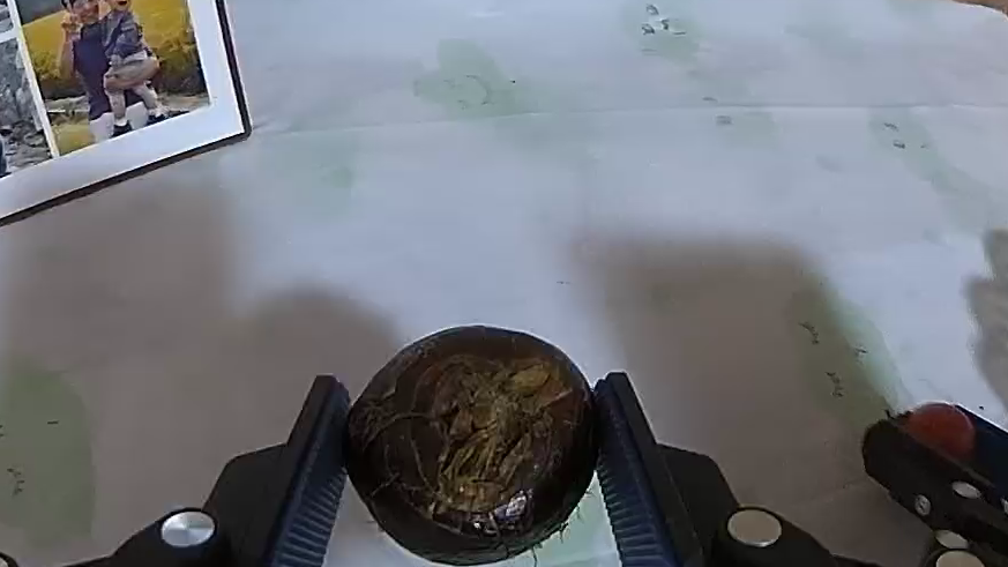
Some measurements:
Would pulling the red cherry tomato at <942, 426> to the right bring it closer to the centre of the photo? No
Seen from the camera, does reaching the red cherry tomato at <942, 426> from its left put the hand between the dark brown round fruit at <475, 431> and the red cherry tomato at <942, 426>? Yes
